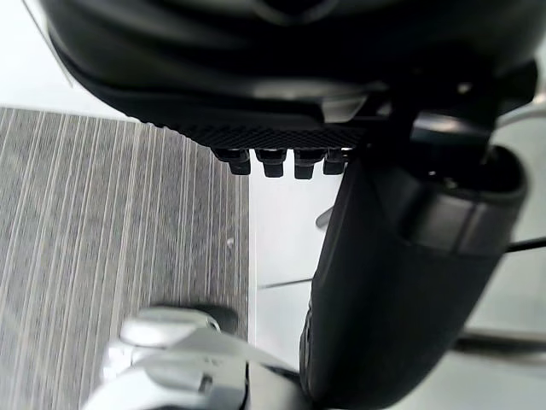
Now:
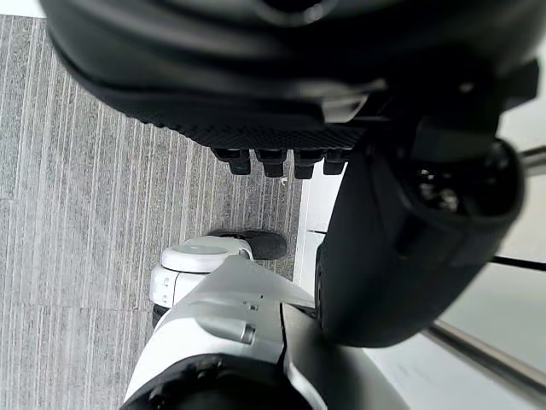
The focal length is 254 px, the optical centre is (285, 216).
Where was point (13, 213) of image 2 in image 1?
out of view
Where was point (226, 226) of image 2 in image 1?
[168, 297]
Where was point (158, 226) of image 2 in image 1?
[85, 308]
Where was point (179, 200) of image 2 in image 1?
[112, 274]
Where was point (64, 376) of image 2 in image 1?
out of view
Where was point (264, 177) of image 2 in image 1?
[209, 240]
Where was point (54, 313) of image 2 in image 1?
out of view
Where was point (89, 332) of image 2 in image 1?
out of view
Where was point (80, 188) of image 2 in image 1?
out of view
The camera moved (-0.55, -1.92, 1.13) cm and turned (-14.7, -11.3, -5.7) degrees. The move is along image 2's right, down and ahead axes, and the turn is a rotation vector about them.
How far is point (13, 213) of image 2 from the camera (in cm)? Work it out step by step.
Match in image 1: out of view, so can't triangulate
Estimated depth ≈ 56.3 cm
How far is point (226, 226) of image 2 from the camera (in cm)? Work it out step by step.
Match in image 1: (168, 297)
Lens distortion: small
Corrected for the turn = (168, 297) rotated by (14.7, 11.3, 5.7) degrees = (224, 218)
Disparity in y = 218 - 226 = -8 px, too small to triangulate
Estimated depth ≈ 61.8 cm
